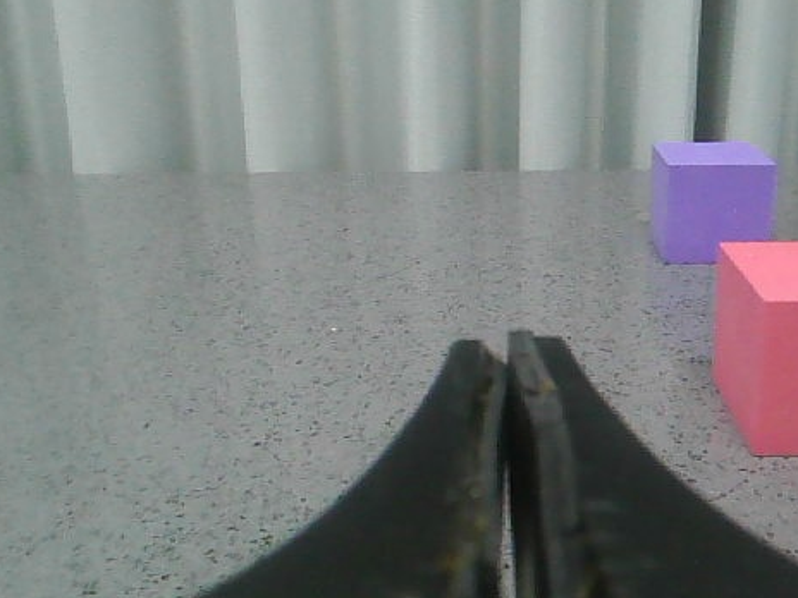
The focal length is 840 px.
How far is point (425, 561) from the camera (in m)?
0.065
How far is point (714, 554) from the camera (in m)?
0.067
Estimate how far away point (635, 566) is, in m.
0.064
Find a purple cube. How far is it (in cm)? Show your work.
Position in the image: (714, 189)
Edge pixels: (713, 143), (713, 262)
Size in the image = 262 - 143 = 119 px
Physical size ≈ 7.3 cm
Depth = focal length * physical size / size in the image = 840 * 7.3 / 119 = 51.5 cm
